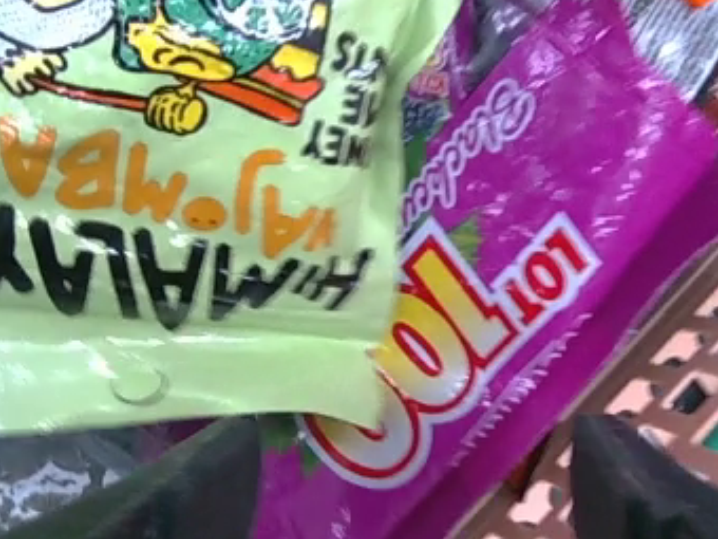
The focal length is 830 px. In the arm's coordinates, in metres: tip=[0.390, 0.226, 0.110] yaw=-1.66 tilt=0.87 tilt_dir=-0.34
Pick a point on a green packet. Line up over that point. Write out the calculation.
Green packet: at (129, 170)
Where the gripper would land: (391, 414)
Error right in the image ≈ -0.048 m
Error up in the image ≈ 0.043 m
Image right, in the arm's axes = (cos(yaw), sin(yaw)) = (cos(-1.66), sin(-1.66)) = (-0.089, -0.996)
Image up, in the arm's axes = (-sin(yaw), cos(yaw)) = (0.996, -0.089)
Move = error right × image right + error up × image up = -0.048 × (-0.089, -0.996) + 0.043 × (0.996, -0.089) = (0.047, 0.044) m
Target = tip + move = (0.390, 0.226) + (0.047, 0.044) = (0.437, 0.270) m
Length of the move = √(0.047² + 0.044²) = 0.064 m
Lined up before the move (within 0.02 m)? 0.064 ≥ 0.02, so no
